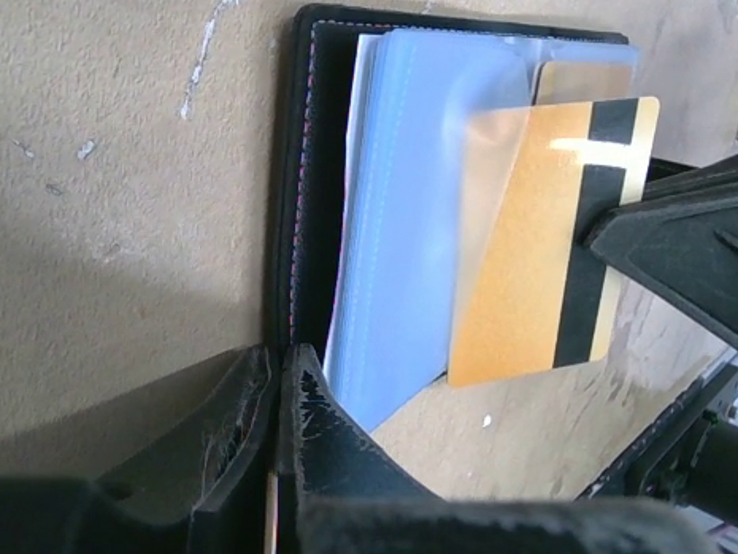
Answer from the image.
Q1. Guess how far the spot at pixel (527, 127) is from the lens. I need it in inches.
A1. Its depth is about 7.1 in.

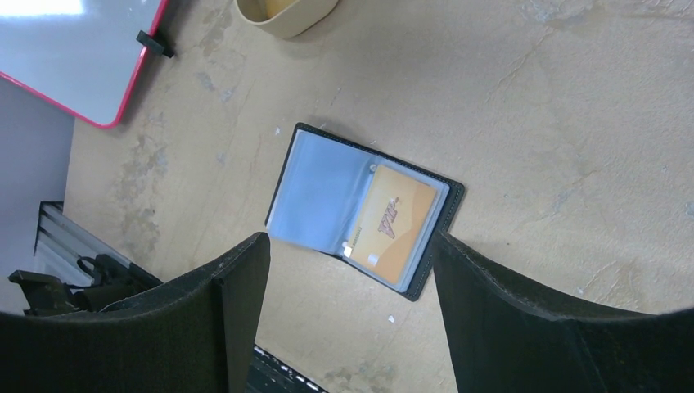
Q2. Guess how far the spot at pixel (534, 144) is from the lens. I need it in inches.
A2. Its depth is about 9.9 in.

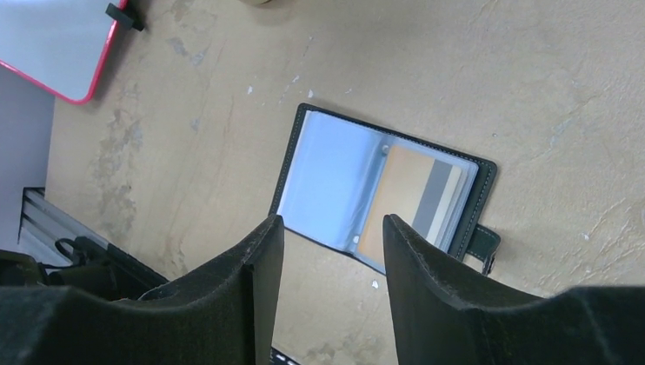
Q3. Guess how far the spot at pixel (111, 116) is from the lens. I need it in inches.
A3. Its depth is about 19.6 in.

